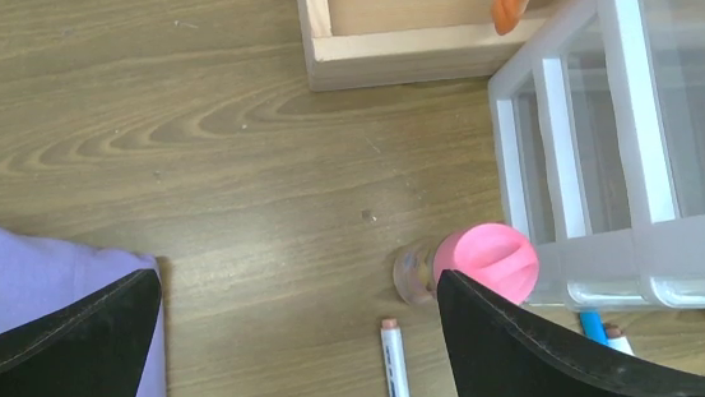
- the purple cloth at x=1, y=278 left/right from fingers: Left: 7 in
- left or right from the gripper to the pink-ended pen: Right
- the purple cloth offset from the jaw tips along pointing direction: 3 in
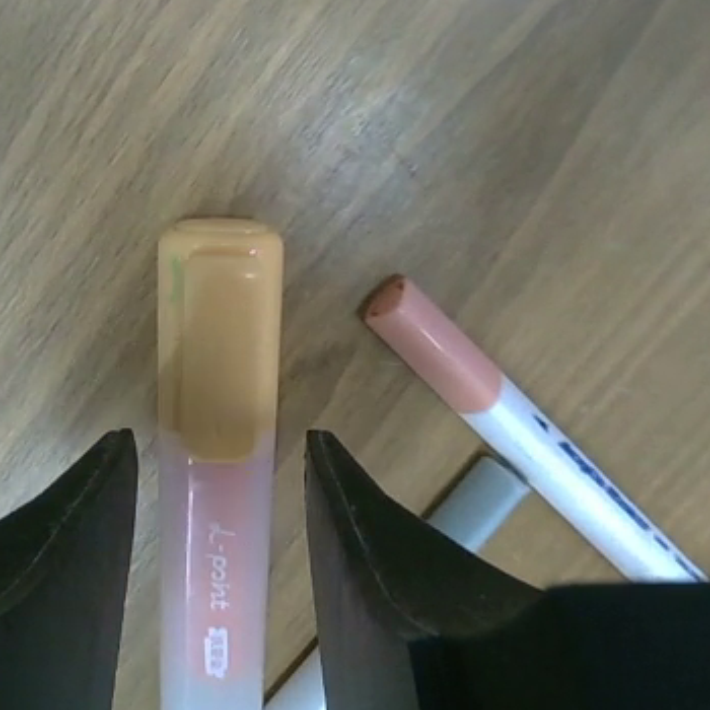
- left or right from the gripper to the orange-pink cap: Right
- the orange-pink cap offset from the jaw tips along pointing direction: 1 in
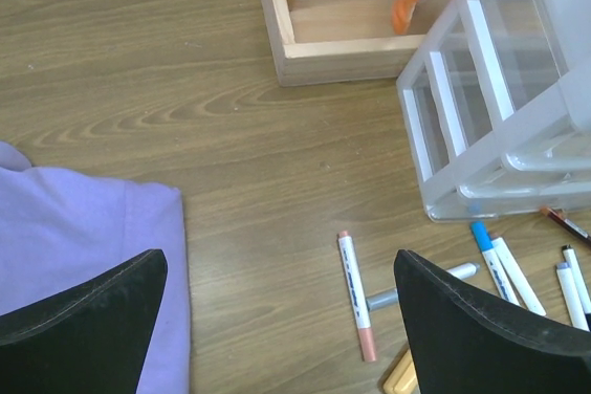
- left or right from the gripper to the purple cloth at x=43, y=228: Left
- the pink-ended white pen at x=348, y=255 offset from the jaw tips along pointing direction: 5 in
